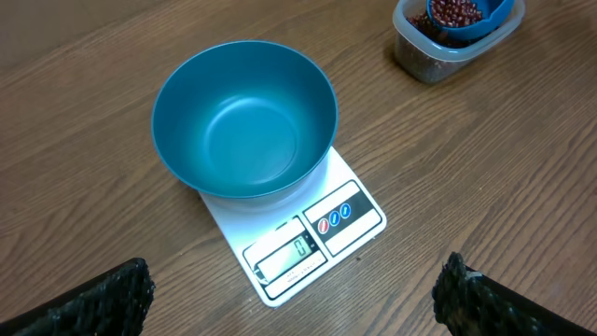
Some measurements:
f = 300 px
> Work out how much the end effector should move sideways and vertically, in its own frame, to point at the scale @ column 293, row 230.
0.6 cm left, 12.1 cm down.
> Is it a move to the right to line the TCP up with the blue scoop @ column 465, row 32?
Yes.
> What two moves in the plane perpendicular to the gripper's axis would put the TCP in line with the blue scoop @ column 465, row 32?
19.5 cm right, 6.1 cm up.
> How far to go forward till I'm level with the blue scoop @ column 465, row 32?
Roughly 31.9 cm.
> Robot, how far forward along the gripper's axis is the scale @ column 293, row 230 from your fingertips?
Roughly 18.1 cm.
